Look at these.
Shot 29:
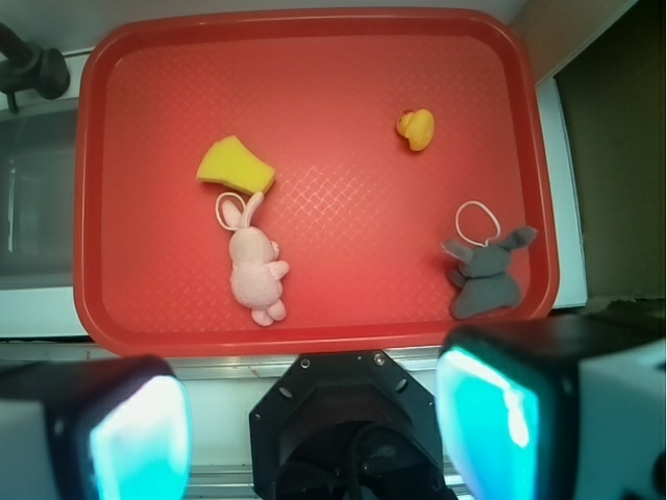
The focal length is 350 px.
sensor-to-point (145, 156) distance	299 millimeters
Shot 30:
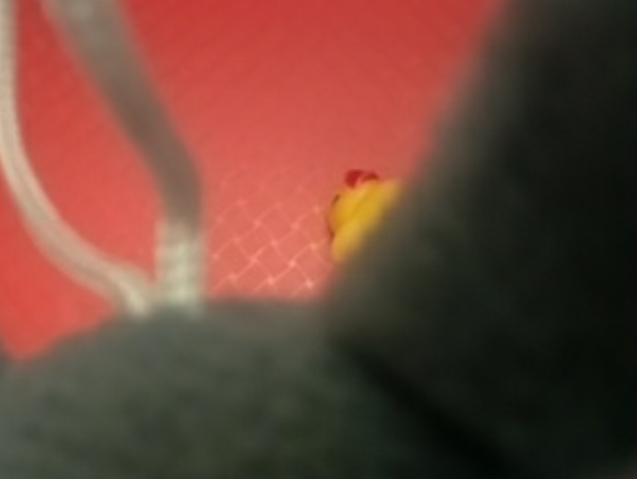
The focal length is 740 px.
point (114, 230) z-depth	231 millimeters
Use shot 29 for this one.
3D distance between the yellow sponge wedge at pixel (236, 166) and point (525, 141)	252 millimeters
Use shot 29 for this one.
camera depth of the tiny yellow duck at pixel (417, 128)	283 millimeters
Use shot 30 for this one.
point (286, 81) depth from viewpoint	235 millimeters
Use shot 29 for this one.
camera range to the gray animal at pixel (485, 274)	264 millimeters
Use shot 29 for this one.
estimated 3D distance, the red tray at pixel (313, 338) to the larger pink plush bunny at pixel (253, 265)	76 millimeters
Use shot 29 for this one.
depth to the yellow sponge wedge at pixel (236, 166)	275 millimeters
